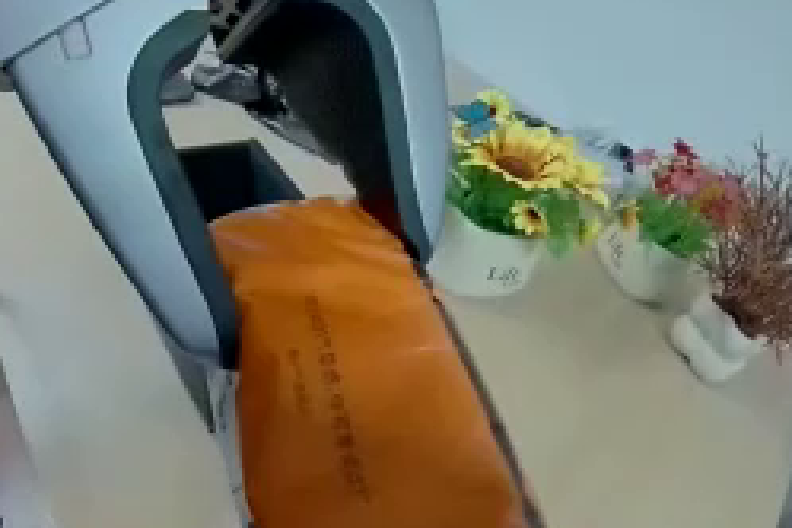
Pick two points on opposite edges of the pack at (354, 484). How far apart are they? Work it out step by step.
Real size ≈ 5.7 cm
Edges: (243, 493), (515, 473)
Apparent size = √((515 - 243)² + (493 - 473)²) = 273 px
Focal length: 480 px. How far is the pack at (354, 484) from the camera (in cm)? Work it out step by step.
Depth = focal length × real size / apparent size = 480 × 5.7 / 273 = 10.0 cm
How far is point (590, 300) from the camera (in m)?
0.558
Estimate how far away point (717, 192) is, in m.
0.493
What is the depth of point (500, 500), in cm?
9.4
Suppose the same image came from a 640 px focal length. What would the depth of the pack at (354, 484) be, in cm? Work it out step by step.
Depth = focal length × real size / apparent size = 640 × 5.7 / 273 = 13.4 cm
